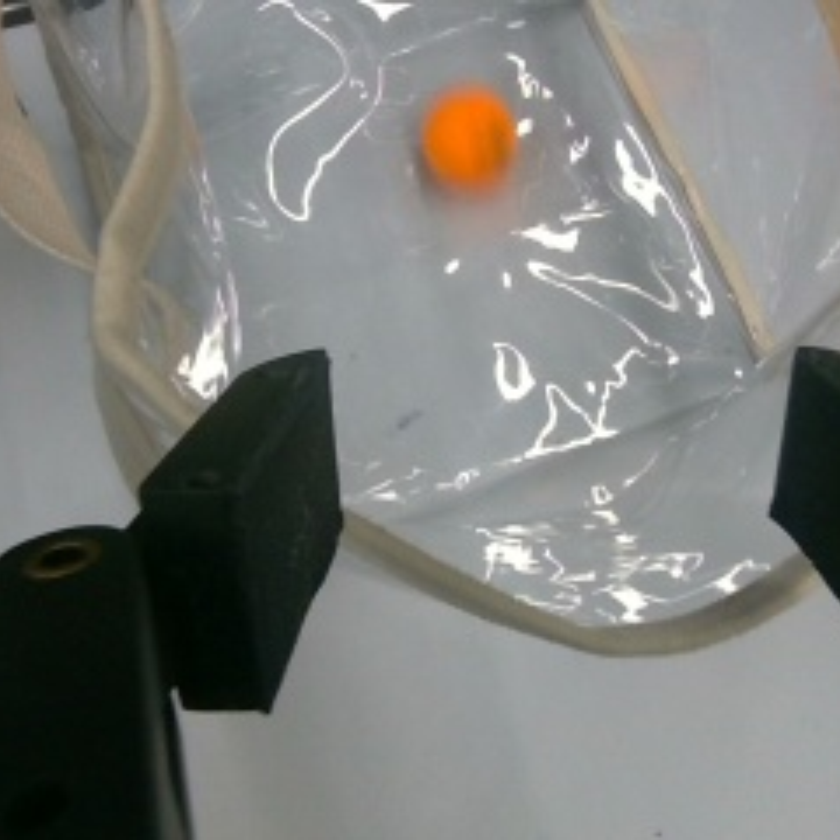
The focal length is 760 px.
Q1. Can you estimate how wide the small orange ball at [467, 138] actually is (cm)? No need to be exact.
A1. That'd be about 4 cm.

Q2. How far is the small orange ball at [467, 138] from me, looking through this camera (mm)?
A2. Approximately 336 mm.

